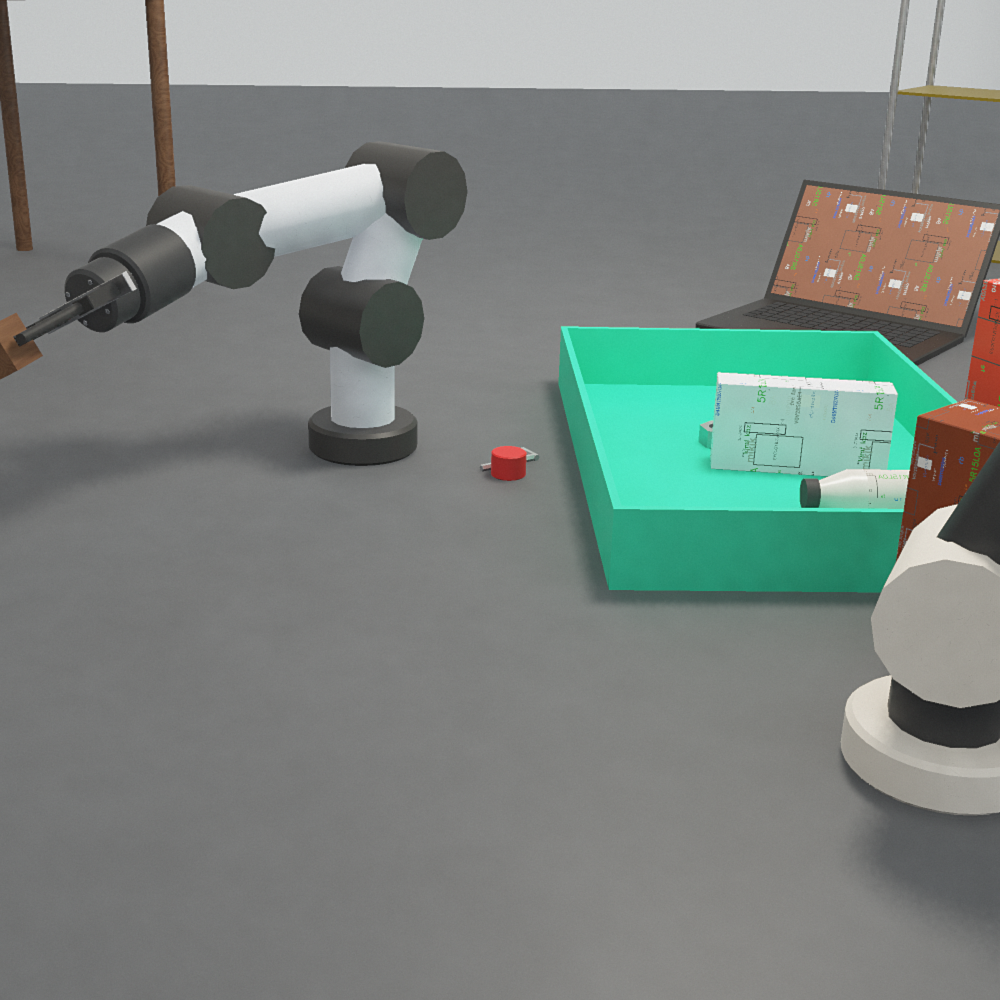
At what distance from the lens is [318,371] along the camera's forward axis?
1736 mm

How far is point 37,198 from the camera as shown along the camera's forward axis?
287.1 centimetres

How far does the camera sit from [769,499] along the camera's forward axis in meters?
1.35

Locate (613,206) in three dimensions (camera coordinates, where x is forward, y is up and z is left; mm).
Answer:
(2960, 644, -249)

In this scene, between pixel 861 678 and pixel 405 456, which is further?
pixel 405 456

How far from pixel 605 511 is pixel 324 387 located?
0.60 metres

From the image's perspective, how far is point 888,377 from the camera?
5.355 ft

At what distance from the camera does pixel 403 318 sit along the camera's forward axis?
1393 millimetres

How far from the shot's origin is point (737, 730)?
0.95 meters

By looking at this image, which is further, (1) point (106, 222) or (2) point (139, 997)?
(1) point (106, 222)

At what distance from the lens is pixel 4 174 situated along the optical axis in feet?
10.37

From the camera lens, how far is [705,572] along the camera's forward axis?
1.15m

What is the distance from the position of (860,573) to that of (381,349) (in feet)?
1.75

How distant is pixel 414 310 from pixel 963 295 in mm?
950

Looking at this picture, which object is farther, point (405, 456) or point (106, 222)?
point (106, 222)

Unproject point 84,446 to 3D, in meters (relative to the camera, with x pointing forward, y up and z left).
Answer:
(1.453, 0.058, 0.448)

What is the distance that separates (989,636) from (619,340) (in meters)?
0.93
